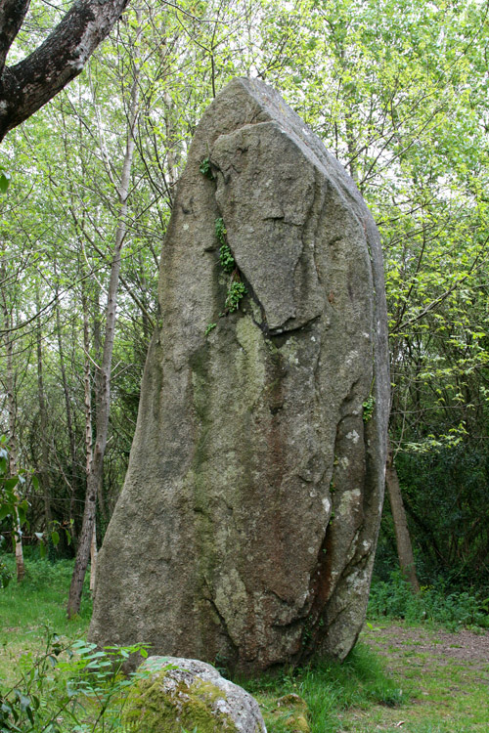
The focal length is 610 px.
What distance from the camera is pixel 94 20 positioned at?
347cm

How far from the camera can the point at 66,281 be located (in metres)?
10.9

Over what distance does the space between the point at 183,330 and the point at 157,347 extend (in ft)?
1.08

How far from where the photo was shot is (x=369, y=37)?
1378 cm

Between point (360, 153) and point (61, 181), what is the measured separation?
18.6 ft

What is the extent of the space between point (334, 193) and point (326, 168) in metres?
0.66

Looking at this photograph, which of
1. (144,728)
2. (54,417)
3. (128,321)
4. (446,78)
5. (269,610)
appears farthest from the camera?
(54,417)

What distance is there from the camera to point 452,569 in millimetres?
13289

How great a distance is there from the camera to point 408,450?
11984 mm

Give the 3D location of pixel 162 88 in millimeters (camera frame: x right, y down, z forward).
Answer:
(-1236, -4211, 9289)

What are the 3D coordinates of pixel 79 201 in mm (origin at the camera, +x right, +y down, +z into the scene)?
(-3087, -3087, 11500)

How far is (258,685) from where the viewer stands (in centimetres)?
507

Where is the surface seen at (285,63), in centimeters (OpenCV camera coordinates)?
(70, -527, 1065)

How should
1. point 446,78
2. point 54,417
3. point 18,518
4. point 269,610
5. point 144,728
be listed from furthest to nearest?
1. point 54,417
2. point 446,78
3. point 269,610
4. point 144,728
5. point 18,518

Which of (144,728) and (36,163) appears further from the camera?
(36,163)

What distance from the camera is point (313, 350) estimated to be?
18.2ft

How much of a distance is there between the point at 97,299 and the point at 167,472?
9.52 meters

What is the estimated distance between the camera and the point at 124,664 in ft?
17.4

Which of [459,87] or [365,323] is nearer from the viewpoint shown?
[365,323]

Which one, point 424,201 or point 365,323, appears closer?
point 365,323

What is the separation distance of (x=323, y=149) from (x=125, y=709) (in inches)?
230

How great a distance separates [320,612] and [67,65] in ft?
15.0

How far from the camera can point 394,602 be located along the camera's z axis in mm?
11227
